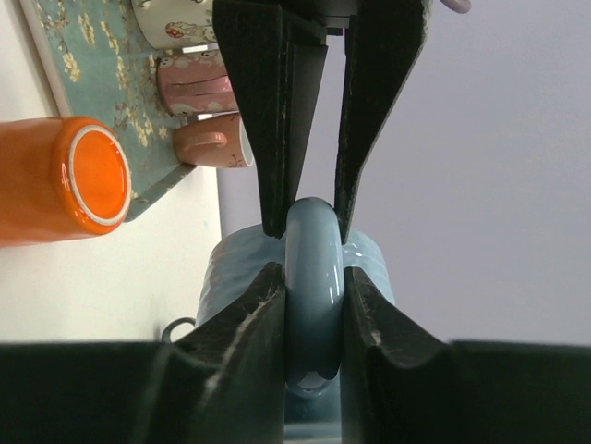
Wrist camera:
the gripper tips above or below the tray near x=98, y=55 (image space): Below.
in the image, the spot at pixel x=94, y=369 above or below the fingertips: Below.
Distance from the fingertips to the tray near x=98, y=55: 39.4 centimetres.
